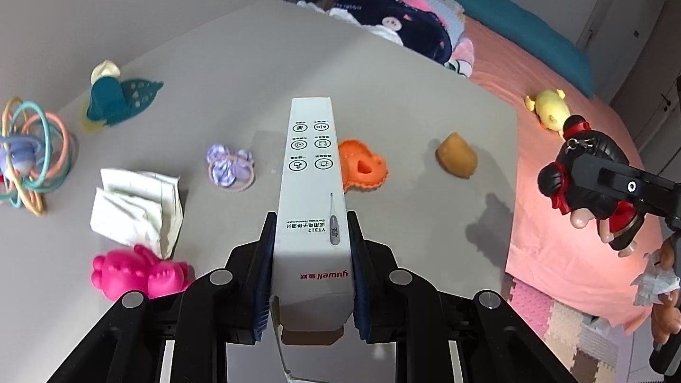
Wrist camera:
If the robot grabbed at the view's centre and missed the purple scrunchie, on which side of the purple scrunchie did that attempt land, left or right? right
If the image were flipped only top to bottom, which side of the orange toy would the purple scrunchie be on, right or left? left
